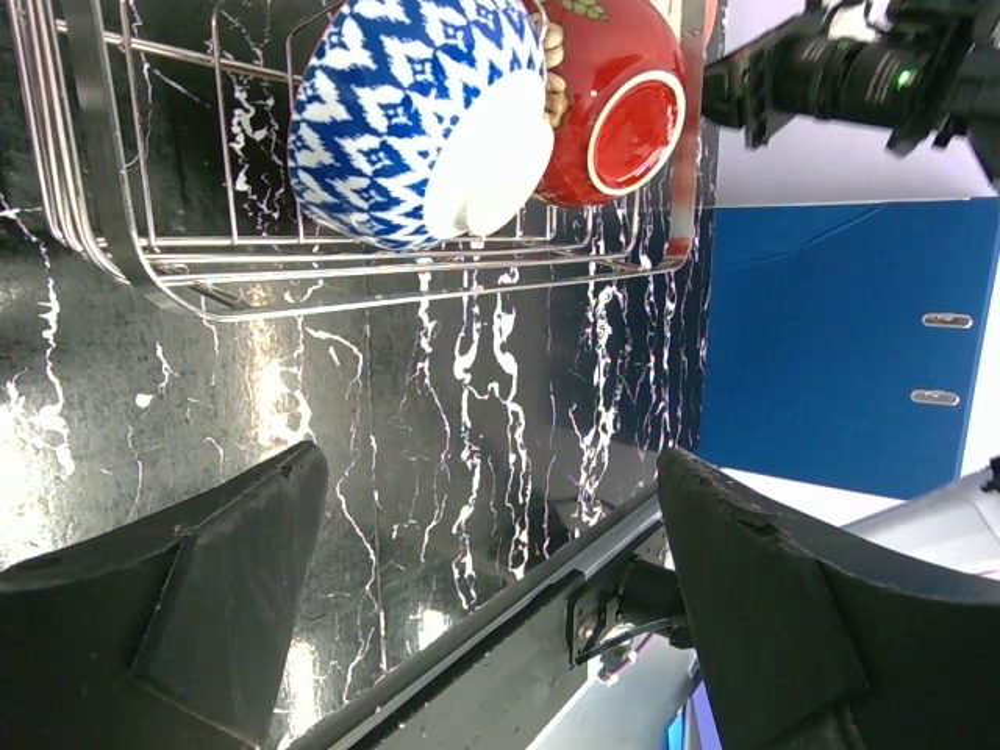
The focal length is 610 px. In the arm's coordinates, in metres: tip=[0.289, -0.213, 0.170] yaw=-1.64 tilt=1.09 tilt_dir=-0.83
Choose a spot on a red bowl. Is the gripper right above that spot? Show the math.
Red bowl: at (616, 102)
Going straight down, the gripper lands at: (180, 384)
Error right in the image ~ 0.142 m
Error up in the image ~ 0.121 m
Image right, in the arm's axes = (cos(yaw), sin(yaw)) = (cos(-1.64), sin(-1.64)) = (-0.069, -0.998)
Image up, in the arm's axes = (-sin(yaw), cos(yaw)) = (0.998, -0.069)
Move = error right * image right + error up * image up = 0.142 * (-0.069, -0.998) + 0.121 * (0.998, -0.069) = (0.111, -0.150) m
New position = tip + move = (0.289, -0.213) + (0.111, -0.150) = (0.400, -0.363) m
Distance to move = sqrt(0.111**2 + (-0.150)**2) = 0.187 m
Lined up (within 0.02 m)? 0.187 >= 0.02, so no
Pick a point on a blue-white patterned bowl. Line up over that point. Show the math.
Blue-white patterned bowl: at (422, 136)
Going straight down, the gripper lands at: (180, 384)
Error right in the image ~ 0.033 m
Error up in the image ~ 0.088 m
Image right, in the arm's axes = (cos(yaw), sin(yaw)) = (cos(-1.64), sin(-1.64)) = (-0.069, -0.998)
Image up, in the arm's axes = (-sin(yaw), cos(yaw)) = (0.998, -0.069)
Move = error right * image right + error up * image up = 0.033 * (-0.069, -0.998) + 0.088 * (0.998, -0.069) = (0.086, -0.039) m
New position = tip + move = (0.289, -0.213) + (0.086, -0.039) = (0.375, -0.252) m
Distance to move = sqrt(0.086**2 + (-0.039)**2) = 0.094 m
Lined up before the move (within 0.02 m)? 0.094 >= 0.02, so no
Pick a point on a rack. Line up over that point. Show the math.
Rack: at (297, 269)
Going straight down, the gripper lands at: (180, 384)
Error right in the image ~ 0.056 m
Error up in the image ~ 0.047 m
Image right, in the arm's axes = (cos(yaw), sin(yaw)) = (cos(-1.64), sin(-1.64)) = (-0.069, -0.998)
Image up, in the arm's axes = (-sin(yaw), cos(yaw)) = (0.998, -0.069)
Move = error right * image right + error up * image up = 0.056 * (-0.069, -0.998) + 0.047 * (0.998, -0.069) = (0.043, -0.059) m
New position = tip + move = (0.289, -0.213) + (0.043, -0.059) = (0.332, -0.272) m
Distance to move = sqrt(0.043**2 + (-0.059)**2) = 0.073 m
Lined up before the move (within 0.02 m)? 0.073 >= 0.02, so no
